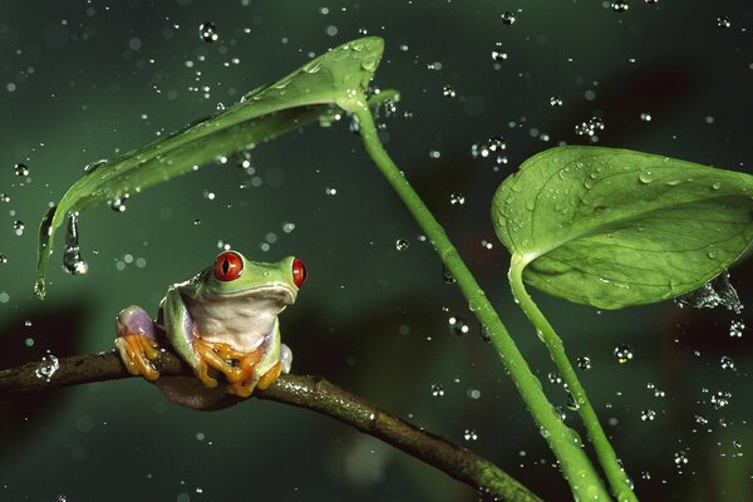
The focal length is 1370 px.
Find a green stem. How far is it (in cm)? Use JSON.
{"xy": [487, 319], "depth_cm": 28.0}
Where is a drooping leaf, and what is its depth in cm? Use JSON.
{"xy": [225, 134], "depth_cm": 31.0}
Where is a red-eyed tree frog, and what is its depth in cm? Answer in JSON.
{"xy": [216, 329], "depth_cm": 33.5}
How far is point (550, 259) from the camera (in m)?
0.305
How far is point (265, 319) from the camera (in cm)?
34.0
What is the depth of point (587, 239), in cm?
29.8
